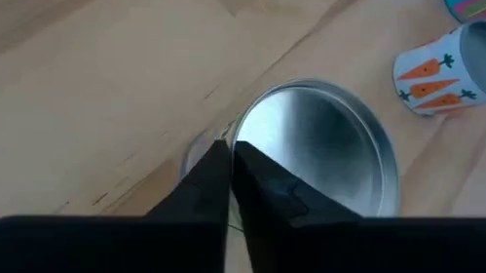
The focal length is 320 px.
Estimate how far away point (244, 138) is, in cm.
12.2
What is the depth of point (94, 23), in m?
0.21
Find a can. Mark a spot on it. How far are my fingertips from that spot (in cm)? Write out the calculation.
Where the fingertips would meet: at (235, 158), depth ≈ 11.0 cm
Can: at (454, 74), depth ≈ 22.6 cm
Ahead = object depth − fingertip depth = 22.6 − 11.0 = 11.6 cm
Right of the fingertips ≈ 16.9 cm
Down from the fingertips ≈ -4.0 cm
Total distance = √(ahead² + right² + down²) = √(11.6² + 16.9² + (-4.0)²) = 20.9 cm
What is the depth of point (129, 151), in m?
0.19
